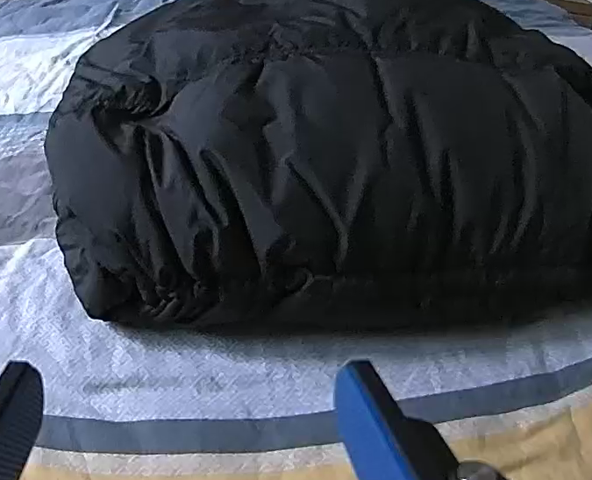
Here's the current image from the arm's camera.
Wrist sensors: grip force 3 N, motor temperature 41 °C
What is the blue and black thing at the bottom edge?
It looks like one of the gripper's fingers.
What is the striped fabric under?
The striped fabric is under a puffy black item.
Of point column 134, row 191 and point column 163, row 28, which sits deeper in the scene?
point column 163, row 28
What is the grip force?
The grip force is 3 N.
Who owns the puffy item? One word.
Unknown
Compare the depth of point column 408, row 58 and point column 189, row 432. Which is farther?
point column 408, row 58
